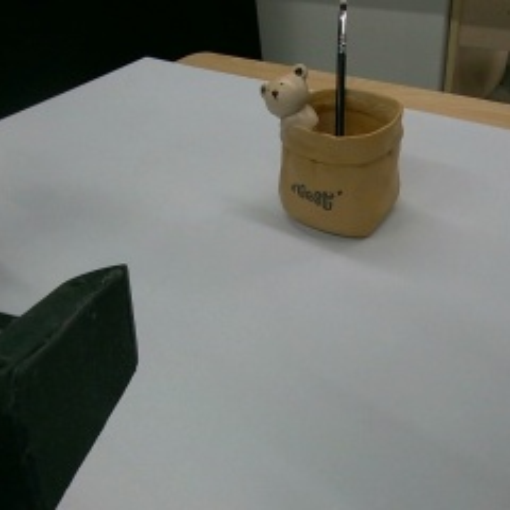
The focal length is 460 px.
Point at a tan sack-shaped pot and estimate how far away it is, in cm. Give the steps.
Location: (338, 181)
Edges: (284, 158), (398, 166)
Span in pixels = sqrt((398 - 284)^2 + (166 - 158)^2) = 114 px
True span: about 7.3 cm
Distance = focal length * true span / span in pixels = 460 * 7.3 / 114 = 29.5 cm
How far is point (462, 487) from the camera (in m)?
0.188
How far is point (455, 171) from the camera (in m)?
0.364
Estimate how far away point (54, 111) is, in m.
0.547
